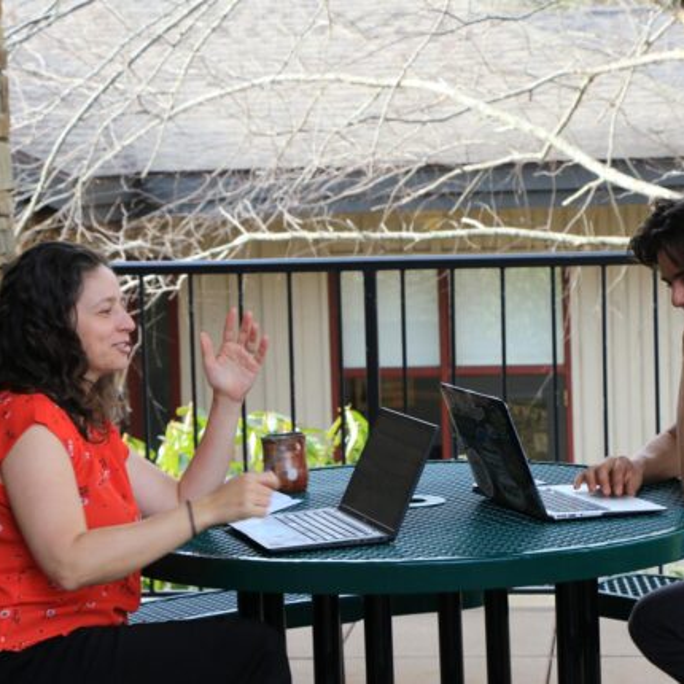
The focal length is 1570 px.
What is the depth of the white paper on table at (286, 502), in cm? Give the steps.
Endpoints: (269, 501), (302, 501)
Actual size ≈ 6.3 cm
Size in the image = 302 − 269 = 33 px
Depth = focal length × actual size ÷ size in the image = 1570 × 6.3 ÷ 33 = 299.7 cm
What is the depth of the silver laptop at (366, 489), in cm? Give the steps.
Endpoints: (268, 552), (433, 424)
Actual size ≈ 36.7 cm
Size in the image = √((433 − 268)² + (552 − 424)²) = 209 px
Depth = focal length × actual size ÷ size in the image = 1570 × 36.7 ÷ 209 = 275.7 cm
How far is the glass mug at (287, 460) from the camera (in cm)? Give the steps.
Endpoints: (294, 431), (294, 496)
Actual size ≈ 13.0 cm
Size in the image = 496 − 431 = 65 px
Depth = focal length × actual size ÷ size in the image = 1570 × 13.0 ÷ 65 = 314.0 cm
